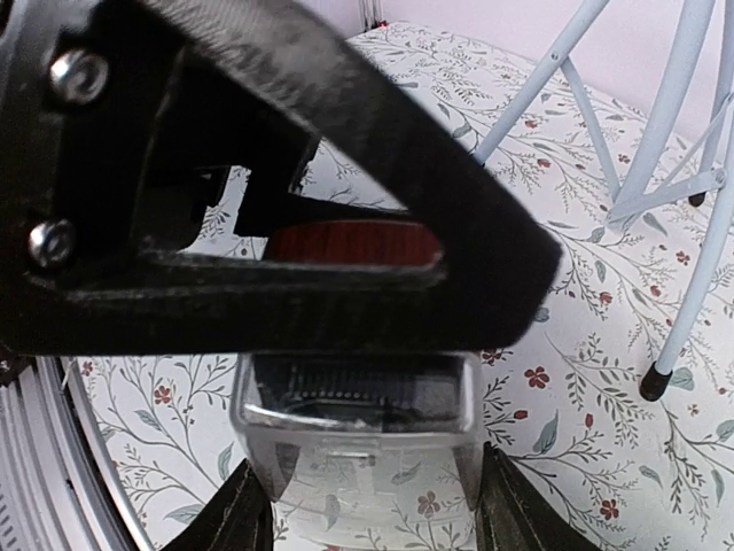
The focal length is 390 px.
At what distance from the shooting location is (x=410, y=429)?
60mm

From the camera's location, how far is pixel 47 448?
0.758 ft

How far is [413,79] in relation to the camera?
495 millimetres

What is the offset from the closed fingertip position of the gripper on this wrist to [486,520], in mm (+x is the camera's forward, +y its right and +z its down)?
(-9, 29, 12)

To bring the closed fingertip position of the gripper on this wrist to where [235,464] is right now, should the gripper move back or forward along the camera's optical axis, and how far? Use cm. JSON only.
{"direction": "forward", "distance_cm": 13.3}

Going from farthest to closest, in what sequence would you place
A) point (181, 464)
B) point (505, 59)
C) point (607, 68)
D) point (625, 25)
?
point (505, 59) > point (607, 68) > point (625, 25) > point (181, 464)

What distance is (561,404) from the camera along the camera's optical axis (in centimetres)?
22.9

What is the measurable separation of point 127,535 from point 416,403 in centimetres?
28.3

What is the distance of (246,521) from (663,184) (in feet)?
1.53

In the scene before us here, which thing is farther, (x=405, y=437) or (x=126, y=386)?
(x=126, y=386)

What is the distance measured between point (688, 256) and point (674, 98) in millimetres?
175

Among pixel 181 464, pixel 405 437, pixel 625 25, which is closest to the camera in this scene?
pixel 405 437

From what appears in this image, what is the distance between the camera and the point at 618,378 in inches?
9.14

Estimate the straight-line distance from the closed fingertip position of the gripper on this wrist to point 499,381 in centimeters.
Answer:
17.5

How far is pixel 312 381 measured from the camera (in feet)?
0.21

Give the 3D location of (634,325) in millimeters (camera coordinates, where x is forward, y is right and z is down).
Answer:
(253, 207, 41)

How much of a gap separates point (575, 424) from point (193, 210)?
249mm

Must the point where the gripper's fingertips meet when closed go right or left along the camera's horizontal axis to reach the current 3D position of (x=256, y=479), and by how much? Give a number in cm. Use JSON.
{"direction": "left", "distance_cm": 2.9}

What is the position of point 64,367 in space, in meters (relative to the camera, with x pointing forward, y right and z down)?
(0.281, -0.283, 0.088)

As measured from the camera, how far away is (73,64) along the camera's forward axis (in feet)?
0.10

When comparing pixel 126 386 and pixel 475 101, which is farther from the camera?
pixel 475 101

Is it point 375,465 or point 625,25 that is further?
point 625,25

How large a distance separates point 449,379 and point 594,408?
227 mm

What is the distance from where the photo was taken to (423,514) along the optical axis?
0.08 meters

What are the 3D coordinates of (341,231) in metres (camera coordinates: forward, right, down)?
(0.092, -0.006, -0.010)

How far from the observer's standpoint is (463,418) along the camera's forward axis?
0.06 m

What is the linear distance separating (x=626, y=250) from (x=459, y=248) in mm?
333
